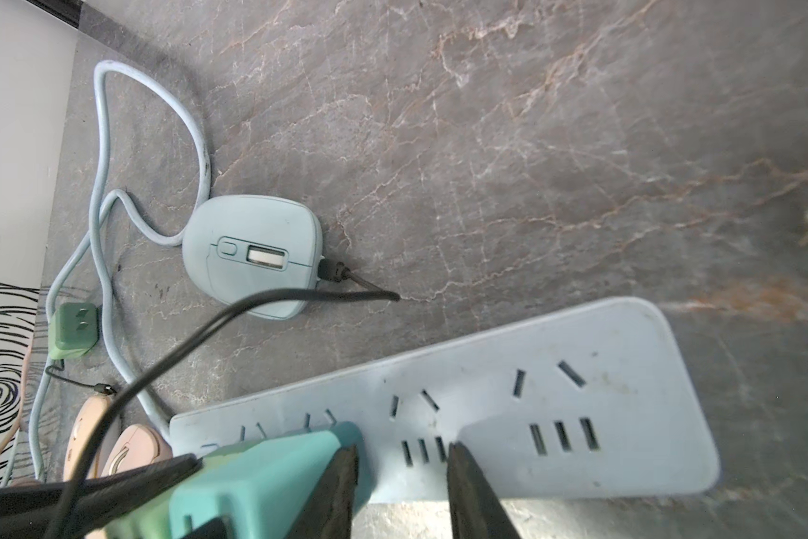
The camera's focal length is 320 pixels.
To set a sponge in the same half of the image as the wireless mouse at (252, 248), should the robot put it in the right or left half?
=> left
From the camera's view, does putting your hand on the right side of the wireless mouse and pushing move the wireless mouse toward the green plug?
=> yes
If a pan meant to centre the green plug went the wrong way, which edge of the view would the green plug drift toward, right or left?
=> left
